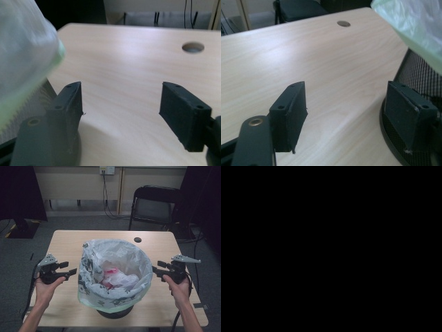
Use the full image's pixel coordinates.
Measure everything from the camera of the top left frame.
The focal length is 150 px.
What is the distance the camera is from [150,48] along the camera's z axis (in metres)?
0.405

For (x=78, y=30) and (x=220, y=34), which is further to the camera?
(x=78, y=30)

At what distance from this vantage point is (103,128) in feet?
0.882

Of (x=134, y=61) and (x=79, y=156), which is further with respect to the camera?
(x=134, y=61)

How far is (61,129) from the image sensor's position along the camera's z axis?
7.0 centimetres

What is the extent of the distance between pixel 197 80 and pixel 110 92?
176mm

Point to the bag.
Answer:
[3, 52]

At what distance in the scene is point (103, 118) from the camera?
0.934 ft

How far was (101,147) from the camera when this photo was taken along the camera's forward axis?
245mm

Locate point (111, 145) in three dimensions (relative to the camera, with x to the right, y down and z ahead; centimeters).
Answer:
(0.2, 10.2, 24.3)

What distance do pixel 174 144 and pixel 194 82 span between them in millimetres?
137

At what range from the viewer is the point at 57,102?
75mm

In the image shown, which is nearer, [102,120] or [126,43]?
[102,120]

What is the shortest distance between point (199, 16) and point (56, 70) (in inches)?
69.06

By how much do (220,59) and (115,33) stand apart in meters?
0.313

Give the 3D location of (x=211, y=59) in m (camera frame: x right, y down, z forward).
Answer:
(0.219, -0.050, 0.327)

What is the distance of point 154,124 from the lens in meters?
0.252

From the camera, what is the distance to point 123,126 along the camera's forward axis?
10.35 inches
